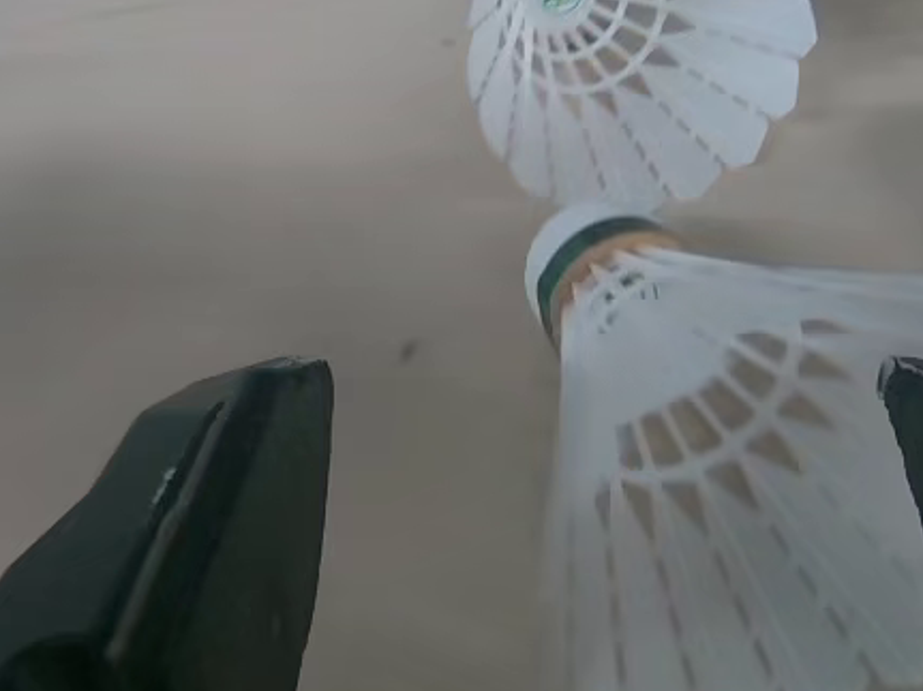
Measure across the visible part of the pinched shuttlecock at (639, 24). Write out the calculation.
True span ≈ 7.0 cm
Opposite edges: (472, 24), (812, 24)
Span in pixels = 812 - 472 = 340 px
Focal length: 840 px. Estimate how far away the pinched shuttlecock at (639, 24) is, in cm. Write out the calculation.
Distance = focal length * true span / span in pixels = 840 * 7.0 / 340 = 17.3 cm
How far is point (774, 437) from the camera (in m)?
0.119
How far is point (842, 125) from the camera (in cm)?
15.9
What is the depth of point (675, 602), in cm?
11.0
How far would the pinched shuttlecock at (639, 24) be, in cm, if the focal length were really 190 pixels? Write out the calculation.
Distance = focal length * true span / span in pixels = 190 * 7.0 / 340 = 3.9 cm
